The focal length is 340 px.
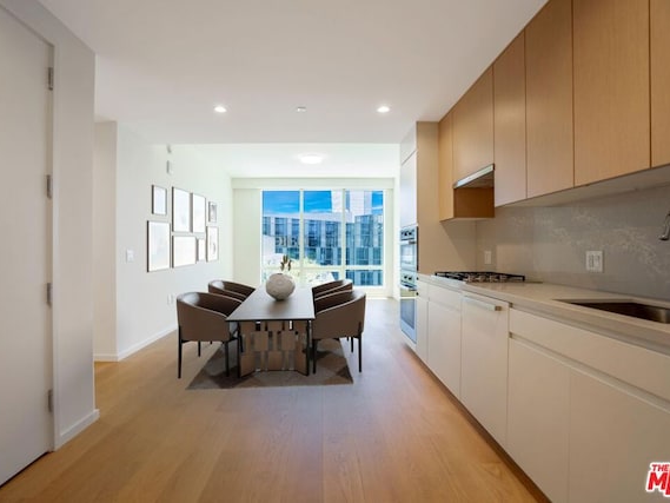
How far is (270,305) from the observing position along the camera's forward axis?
3.38 m

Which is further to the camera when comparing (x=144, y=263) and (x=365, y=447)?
(x=144, y=263)

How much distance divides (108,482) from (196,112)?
2.99 metres

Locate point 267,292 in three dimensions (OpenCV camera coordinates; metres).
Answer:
(-0.76, 0.47, 3.81)

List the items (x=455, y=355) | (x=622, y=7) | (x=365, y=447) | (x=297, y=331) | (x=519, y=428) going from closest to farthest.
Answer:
1. (x=622, y=7)
2. (x=519, y=428)
3. (x=365, y=447)
4. (x=455, y=355)
5. (x=297, y=331)

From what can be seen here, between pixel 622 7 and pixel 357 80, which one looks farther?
pixel 357 80

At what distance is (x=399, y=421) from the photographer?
2.38 meters

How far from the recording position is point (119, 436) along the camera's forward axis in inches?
84.5

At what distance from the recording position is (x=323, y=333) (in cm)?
310

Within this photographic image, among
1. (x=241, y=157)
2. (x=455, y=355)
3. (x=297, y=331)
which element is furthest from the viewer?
(x=241, y=157)

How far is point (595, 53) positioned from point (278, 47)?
69.2 inches

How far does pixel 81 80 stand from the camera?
2165mm

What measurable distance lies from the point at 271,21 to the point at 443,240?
251 centimetres

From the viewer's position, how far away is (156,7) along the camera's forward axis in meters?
1.87

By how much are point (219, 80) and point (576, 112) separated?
7.88 feet

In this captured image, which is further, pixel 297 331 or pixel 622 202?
pixel 297 331

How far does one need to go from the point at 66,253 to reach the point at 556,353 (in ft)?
8.86

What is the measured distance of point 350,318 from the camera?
3171 millimetres

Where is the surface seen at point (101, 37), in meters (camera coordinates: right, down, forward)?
(-1.49, -1.36, 2.12)

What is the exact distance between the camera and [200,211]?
5783 mm

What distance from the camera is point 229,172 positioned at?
23.9 ft

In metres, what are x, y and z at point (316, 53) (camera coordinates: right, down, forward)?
(-0.13, -1.36, 2.33)

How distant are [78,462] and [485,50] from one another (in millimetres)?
3583
